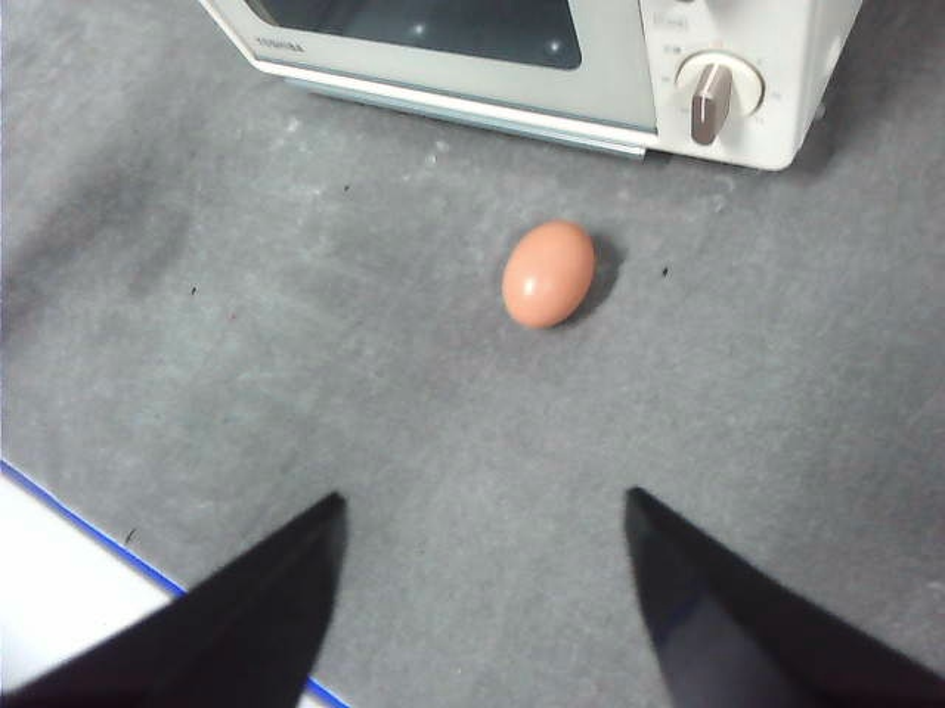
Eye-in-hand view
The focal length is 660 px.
| TCP to the cream TOSHIBA toaster oven @ (x=713, y=80) along tool axis | 18.4 centimetres |
| the egg @ (x=550, y=269) from gripper fingertips | 21.4 centimetres |
| horizontal and vertical end effector correction for the cream TOSHIBA toaster oven @ (x=713, y=80) | 9.1 centimetres to the right / 7.7 centimetres up |
